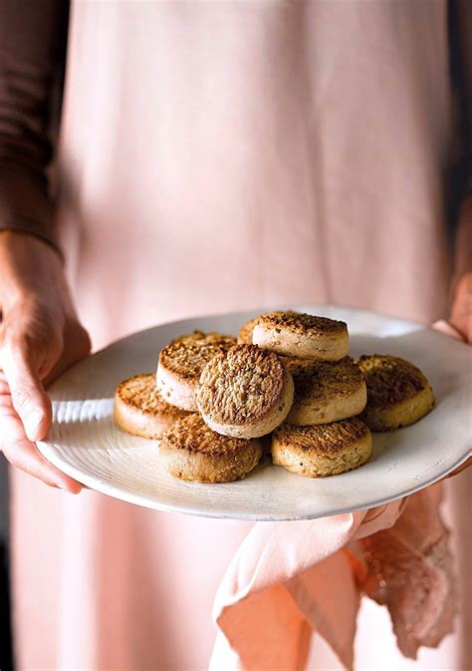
<question>Looking at this photo, is the stack of crumpets at 270,400 or the peach cloth napkin at 335,583 farther from where the picture was taken?</question>
<answer>the peach cloth napkin</answer>
<question>Compute the depth of point 190,564 in camera coordinates. (in m)</question>
<answer>1.044 metres</answer>
<question>I need to know which of point 97,432 and point 401,172 is farther from the camera.</question>
<answer>point 401,172</answer>
<question>How far from the camera would you say point 104,196 is, in m?</question>
<answer>1.050 metres</answer>
